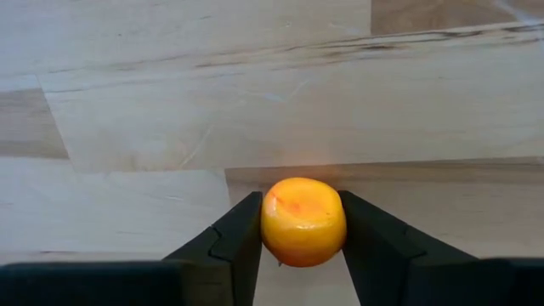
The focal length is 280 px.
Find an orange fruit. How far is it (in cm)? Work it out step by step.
Location: (303, 217)
Edges: (303, 178), (303, 266)
Size in the image = 266 - 178 = 88 px
Actual size ≈ 2.9 cm
Depth = focal length · actual size / size in the image = 280 · 2.9 / 88 = 9.2 cm
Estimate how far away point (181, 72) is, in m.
0.100
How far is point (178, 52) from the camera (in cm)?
9.8
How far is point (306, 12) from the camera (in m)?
0.087
